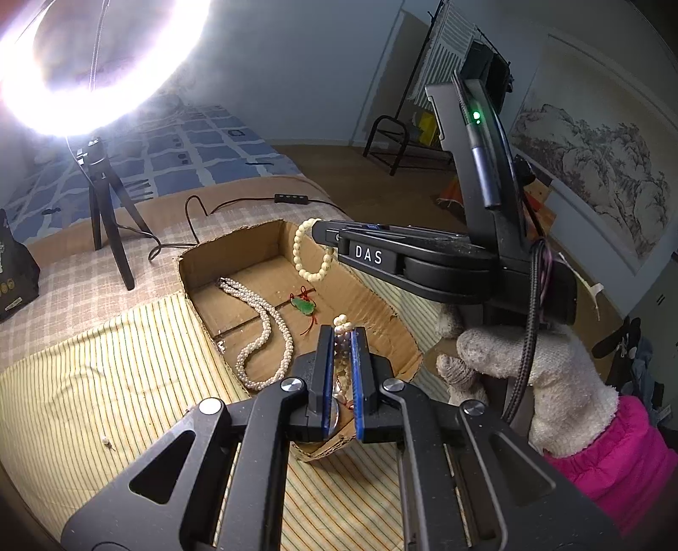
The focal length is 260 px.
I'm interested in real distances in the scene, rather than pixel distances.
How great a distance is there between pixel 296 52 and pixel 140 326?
173.2 centimetres

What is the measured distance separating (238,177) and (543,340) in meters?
0.640

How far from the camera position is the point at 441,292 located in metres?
0.091

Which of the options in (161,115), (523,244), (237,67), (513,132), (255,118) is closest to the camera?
(523,244)

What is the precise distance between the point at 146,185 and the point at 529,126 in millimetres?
3398

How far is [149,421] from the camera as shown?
0.174 m

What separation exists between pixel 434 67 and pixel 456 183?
903 mm

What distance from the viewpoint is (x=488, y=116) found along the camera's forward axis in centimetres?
8.2

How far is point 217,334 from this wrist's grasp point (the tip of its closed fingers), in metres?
0.200

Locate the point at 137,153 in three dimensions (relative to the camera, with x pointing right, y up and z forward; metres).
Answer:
(-0.627, 0.354, 0.569)

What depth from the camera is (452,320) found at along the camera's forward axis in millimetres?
127

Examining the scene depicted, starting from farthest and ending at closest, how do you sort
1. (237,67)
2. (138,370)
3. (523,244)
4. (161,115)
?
(237,67) → (161,115) → (138,370) → (523,244)

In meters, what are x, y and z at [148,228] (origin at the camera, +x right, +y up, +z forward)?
(-0.317, 0.066, 0.345)

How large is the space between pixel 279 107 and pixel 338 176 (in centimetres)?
64.9

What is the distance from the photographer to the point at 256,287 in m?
0.332

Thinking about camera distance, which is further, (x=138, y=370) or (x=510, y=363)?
(x=138, y=370)

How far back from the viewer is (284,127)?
1.609 metres

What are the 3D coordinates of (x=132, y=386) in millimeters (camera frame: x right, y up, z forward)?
(-222, -127, 191)

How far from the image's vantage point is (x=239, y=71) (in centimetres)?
112.4

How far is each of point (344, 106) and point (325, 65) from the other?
398mm

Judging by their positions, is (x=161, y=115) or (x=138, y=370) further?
(x=161, y=115)

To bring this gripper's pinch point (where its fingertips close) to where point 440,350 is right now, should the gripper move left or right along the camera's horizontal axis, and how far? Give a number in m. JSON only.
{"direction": "right", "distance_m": 0.055}

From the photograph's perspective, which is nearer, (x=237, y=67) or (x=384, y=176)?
(x=237, y=67)

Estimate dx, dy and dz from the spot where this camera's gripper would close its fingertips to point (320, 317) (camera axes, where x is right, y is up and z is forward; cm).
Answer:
(-2.4, -2.9, 20.1)

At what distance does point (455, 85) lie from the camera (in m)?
0.086

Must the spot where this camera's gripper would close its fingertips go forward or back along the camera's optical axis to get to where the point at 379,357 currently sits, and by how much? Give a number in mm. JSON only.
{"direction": "back", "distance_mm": 32}

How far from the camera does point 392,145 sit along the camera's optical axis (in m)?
2.229
